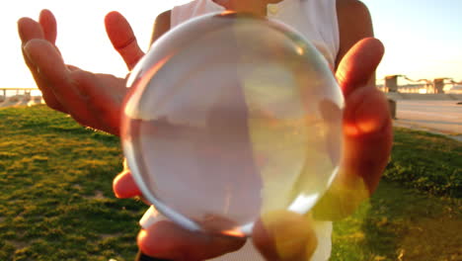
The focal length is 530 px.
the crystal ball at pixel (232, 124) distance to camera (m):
0.22
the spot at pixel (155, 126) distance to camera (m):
0.23
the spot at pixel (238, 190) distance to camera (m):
0.23
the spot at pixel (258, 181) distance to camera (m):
0.23
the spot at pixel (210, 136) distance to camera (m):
0.23
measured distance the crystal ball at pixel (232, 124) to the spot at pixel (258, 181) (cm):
3
